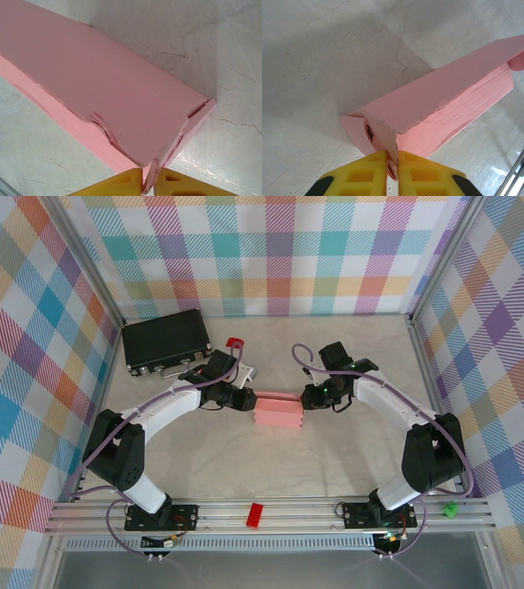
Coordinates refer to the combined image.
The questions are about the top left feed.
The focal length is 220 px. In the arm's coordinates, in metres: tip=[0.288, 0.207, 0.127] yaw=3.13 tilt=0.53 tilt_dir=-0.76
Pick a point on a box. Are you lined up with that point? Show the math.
Box: pixel (81, 91)
Where the gripper would land: (198, 123)
Gap right in the image ≈ -0.027 m
Gap up in the image ≈ 0.038 m
Image right, in the arm's axes = (cos(yaw), sin(yaw)) = (cos(3.13), sin(3.13)) = (-1.000, 0.012)
Image up, in the arm's axes = (-sin(yaw), cos(yaw)) = (-0.012, -1.000)
Move = gap right × image right + gap up × image up = -0.027 × (-1.000, 0.012) + 0.038 × (-0.012, -1.000) = (0.027, -0.038) m
Goal = tip + move = (0.288, 0.207) + (0.027, -0.038) = (0.315, 0.169) m
Length of the move = √(0.027² + (-0.038)²) = 0.047 m
Lined up (within 0.02 m)? 0.047 ≥ 0.02, so no
